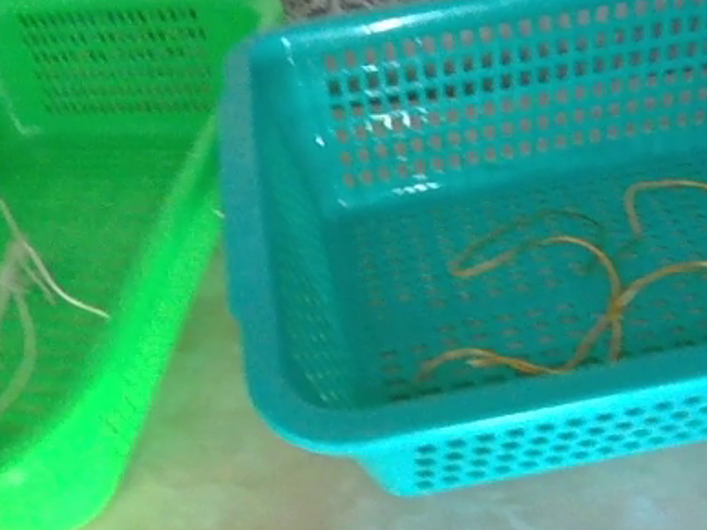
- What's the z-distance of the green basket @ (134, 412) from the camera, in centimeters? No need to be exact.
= 31
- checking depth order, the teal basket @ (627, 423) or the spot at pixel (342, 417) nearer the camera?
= spot at pixel (342, 417)
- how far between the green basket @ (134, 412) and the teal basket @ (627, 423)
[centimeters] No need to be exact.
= 20
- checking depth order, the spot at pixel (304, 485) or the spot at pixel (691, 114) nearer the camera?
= spot at pixel (304, 485)
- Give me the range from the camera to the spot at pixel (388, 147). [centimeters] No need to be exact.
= 42
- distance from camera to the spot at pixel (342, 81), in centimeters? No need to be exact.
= 40
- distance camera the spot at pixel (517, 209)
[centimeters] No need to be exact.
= 42
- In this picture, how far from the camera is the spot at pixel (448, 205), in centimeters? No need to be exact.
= 43
